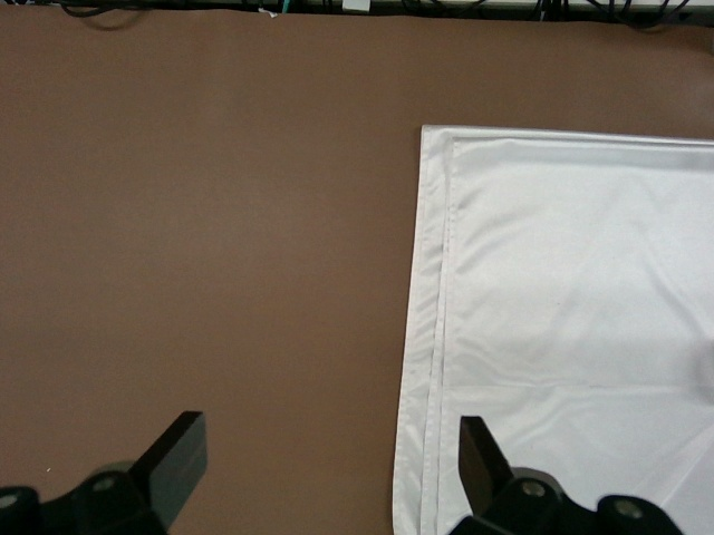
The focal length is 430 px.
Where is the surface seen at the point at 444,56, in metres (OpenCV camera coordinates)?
(0.119, -0.307, 0.611)

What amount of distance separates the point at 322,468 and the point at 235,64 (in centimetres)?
60.4

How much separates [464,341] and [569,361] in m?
0.155

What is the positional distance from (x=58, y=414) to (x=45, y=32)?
560 millimetres

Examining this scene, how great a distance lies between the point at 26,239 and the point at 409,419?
0.625m

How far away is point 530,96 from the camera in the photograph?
60.9cm

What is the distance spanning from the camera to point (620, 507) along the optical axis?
0.096 metres

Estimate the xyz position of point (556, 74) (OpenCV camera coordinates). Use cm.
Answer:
(27.7, -28.1, 60.7)

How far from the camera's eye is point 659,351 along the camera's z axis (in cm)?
61.9

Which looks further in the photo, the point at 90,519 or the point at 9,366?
the point at 9,366

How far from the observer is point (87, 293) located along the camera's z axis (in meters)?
0.634

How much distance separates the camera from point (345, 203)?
62.2 centimetres

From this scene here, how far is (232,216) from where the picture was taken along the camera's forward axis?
2.054 feet

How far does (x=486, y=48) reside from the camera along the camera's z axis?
0.609m

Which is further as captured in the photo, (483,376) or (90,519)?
(483,376)

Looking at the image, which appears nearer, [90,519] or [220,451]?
[90,519]

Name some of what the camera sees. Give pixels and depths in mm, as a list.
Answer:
- cloth (558, 312): 619 mm

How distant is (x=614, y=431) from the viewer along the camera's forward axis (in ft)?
2.047
